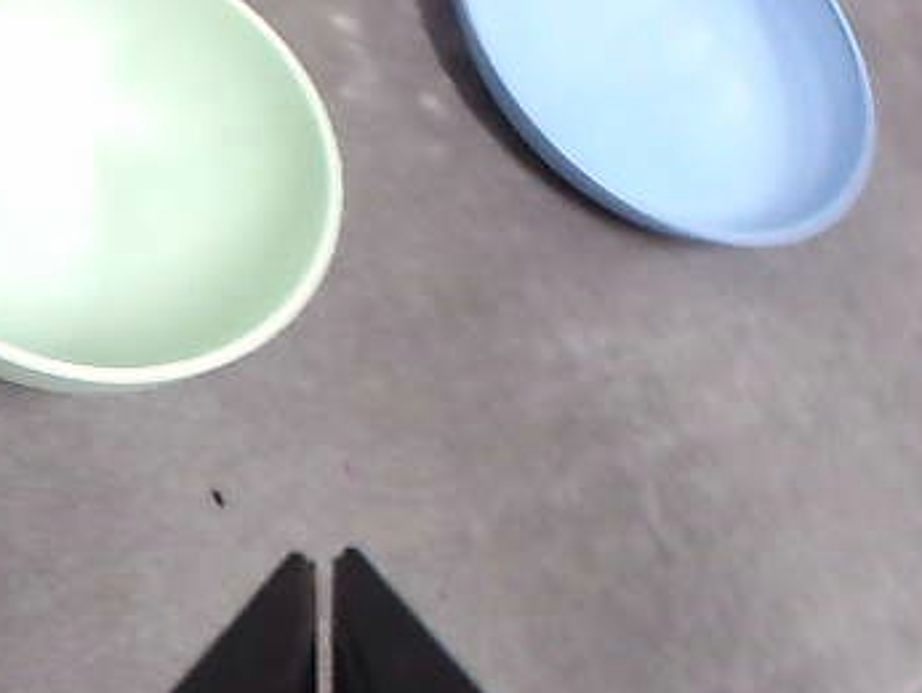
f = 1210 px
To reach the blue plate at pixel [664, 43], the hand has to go right.
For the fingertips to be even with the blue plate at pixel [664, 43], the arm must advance 41 cm.
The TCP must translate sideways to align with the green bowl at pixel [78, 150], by 8 cm to the left.
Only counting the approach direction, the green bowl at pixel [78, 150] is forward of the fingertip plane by 26 cm.
